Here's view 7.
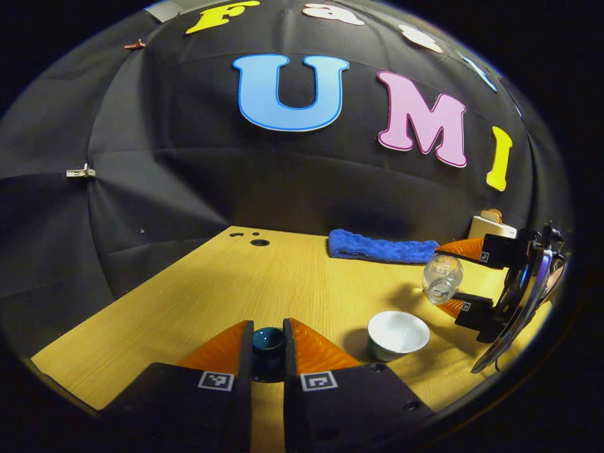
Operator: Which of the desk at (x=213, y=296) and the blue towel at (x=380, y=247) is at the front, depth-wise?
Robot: The desk.
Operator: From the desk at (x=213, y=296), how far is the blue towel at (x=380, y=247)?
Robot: Around 18.4 inches.
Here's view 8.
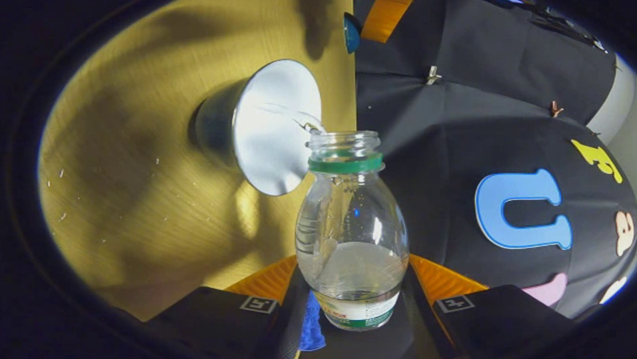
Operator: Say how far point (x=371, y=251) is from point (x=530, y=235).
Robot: Around 22.4 inches.
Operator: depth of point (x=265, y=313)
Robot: Around 2.6 inches.
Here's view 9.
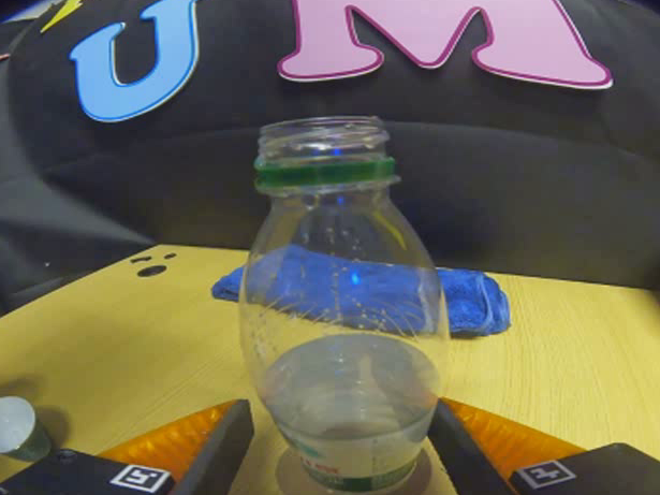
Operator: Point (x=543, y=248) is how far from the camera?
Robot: Around 16.0 inches.
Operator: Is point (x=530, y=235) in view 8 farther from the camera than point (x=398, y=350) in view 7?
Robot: Yep.
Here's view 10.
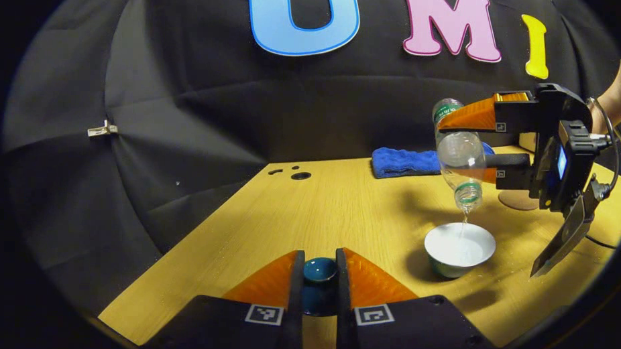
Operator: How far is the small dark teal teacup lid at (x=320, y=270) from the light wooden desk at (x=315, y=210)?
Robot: Around 10.3 inches.
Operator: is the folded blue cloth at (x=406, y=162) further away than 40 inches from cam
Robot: Nope.
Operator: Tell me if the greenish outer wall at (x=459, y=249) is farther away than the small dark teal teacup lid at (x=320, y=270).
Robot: Yep.
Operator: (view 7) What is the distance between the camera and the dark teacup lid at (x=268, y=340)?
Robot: Around 4.6 inches.
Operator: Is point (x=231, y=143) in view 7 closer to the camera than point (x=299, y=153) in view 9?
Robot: Nope.
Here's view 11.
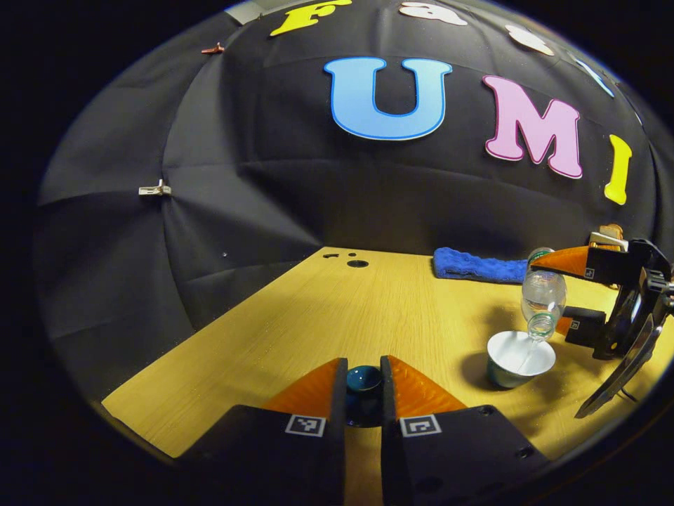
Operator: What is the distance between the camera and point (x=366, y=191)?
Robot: Around 22.5 inches.
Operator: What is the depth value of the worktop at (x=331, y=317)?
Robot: Around 12.5 inches.
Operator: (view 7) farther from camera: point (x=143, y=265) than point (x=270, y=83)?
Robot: Yep.
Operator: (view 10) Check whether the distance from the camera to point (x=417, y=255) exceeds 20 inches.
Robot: Nope.
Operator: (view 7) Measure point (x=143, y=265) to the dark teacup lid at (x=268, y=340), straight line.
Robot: Around 26.8 inches.
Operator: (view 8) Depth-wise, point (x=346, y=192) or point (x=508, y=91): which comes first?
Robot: Point (x=346, y=192).
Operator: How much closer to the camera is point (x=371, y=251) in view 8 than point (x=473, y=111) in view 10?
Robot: 3.2 inches.
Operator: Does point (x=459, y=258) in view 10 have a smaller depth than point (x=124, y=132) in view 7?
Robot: Yep.
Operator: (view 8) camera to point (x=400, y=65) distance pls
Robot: Around 21.8 inches.
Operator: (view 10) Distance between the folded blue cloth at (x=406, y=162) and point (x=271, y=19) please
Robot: Around 21.8 inches.
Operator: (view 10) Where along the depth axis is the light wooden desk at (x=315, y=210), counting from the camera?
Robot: Around 15.1 inches.
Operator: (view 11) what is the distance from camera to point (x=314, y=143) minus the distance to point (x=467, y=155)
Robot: Around 3.7 inches.
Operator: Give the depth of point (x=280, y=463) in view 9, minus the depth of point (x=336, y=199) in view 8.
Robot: 3.7 inches.
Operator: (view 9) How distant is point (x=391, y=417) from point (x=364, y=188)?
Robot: Around 3.1 inches.
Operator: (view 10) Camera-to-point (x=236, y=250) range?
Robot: Around 10.9 inches.
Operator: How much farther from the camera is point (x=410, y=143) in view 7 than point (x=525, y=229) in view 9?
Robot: 3.4 inches.
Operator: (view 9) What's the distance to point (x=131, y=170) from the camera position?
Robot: Around 20.3 inches.
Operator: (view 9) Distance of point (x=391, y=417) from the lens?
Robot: Around 3.7 inches.
